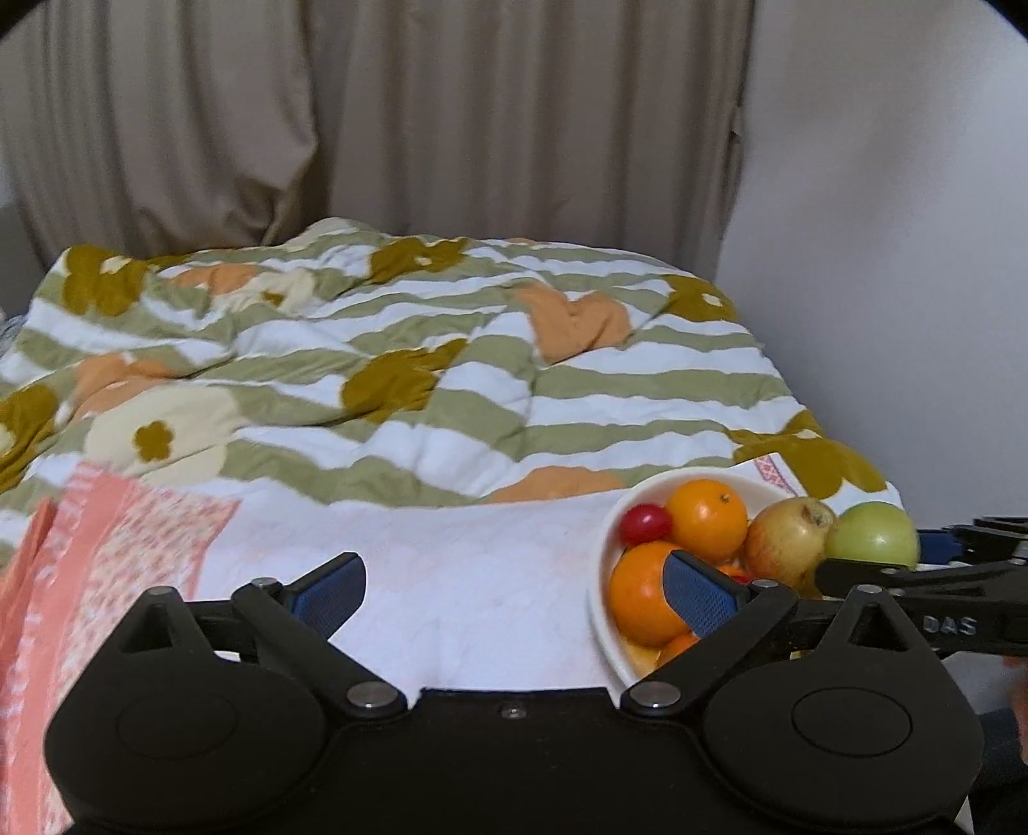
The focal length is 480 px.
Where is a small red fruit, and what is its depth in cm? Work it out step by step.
Pixel: (647, 523)
Opposite edges: (618, 529), (671, 517)
Apparent span = √((671 - 618)² + (529 - 517)²) = 54 px
Real span ≈ 3.4 cm
Depth = focal length · real span / apparent span = 480 · 3.4 / 54 = 30.2 cm
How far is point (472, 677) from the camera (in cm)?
24.8
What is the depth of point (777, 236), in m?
0.94
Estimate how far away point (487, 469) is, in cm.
59.2
